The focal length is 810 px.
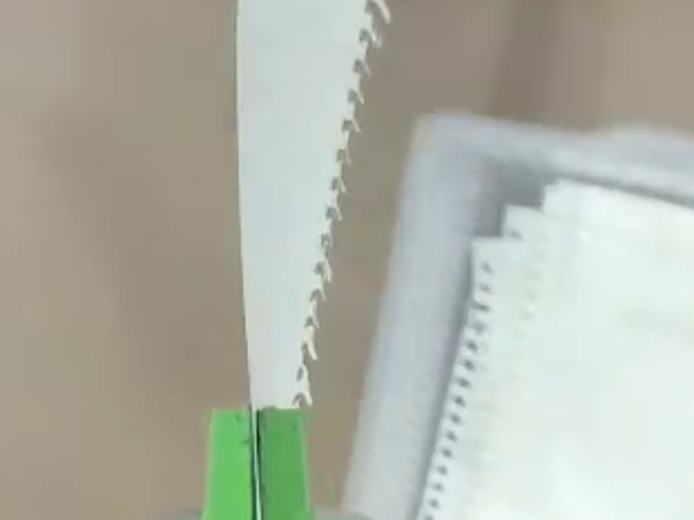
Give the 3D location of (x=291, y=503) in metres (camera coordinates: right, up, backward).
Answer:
(-0.008, -0.037, -0.119)

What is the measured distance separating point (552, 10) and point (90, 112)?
0.24 meters

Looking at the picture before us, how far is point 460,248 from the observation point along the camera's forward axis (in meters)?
0.34

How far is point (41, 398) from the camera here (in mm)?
439

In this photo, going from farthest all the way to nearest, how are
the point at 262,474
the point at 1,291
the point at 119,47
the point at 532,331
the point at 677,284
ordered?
the point at 1,291 → the point at 119,47 → the point at 532,331 → the point at 677,284 → the point at 262,474

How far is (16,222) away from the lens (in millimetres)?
437

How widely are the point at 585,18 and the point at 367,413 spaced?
0.20 meters

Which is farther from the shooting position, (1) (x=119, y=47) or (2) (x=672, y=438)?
(1) (x=119, y=47)

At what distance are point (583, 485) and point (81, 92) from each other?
319 mm

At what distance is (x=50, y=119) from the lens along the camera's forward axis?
16.69 inches

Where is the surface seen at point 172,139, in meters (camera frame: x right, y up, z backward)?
(-0.086, 0.060, -0.394)

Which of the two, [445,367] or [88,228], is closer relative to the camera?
[445,367]

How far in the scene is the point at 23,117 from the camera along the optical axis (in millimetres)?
431

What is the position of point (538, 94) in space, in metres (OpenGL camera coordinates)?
(0.080, 0.069, -0.328)

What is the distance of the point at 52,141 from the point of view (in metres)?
0.42

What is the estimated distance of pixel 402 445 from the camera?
1.179ft

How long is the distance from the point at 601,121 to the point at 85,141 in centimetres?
26.2

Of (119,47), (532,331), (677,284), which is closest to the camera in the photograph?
(677,284)

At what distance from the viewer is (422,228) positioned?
351 millimetres

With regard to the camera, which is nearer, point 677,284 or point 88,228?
point 677,284

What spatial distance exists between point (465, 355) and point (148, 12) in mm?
234

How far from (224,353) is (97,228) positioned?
0.323 feet

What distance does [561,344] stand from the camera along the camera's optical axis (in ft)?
1.07
